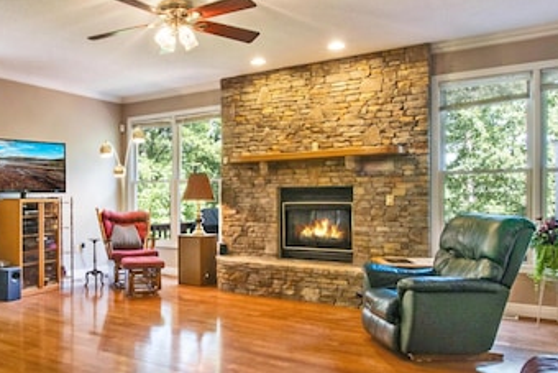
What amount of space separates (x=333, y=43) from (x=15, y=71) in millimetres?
3952

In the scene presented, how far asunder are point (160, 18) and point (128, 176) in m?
4.23

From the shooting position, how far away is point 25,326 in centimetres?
426

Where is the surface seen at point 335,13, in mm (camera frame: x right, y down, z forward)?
(462, -1524, 4681)

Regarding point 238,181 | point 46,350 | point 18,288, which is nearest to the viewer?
point 46,350

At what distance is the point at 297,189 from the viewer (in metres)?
6.55

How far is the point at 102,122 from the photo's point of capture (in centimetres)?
764

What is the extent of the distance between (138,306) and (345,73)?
3.63 m

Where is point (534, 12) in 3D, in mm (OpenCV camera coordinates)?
(2205, -1533, 5026)

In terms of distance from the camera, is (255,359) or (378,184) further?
(378,184)

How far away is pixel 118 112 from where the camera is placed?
7.99 meters

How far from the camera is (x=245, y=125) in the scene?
6.75 m

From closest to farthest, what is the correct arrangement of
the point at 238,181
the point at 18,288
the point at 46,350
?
the point at 46,350, the point at 18,288, the point at 238,181

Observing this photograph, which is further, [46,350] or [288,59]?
[288,59]

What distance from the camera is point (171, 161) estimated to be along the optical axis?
7677mm

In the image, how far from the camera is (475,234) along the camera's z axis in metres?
4.38

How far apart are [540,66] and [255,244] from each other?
3.63 meters

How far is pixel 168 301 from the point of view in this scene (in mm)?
5635

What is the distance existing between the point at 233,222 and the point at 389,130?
2.32 meters

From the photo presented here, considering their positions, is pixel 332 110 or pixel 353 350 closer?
pixel 353 350

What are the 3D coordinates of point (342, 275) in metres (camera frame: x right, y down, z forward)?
(0.67, 1.00, 5.73)

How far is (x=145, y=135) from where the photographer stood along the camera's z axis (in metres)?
7.78

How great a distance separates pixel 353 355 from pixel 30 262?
4.23m
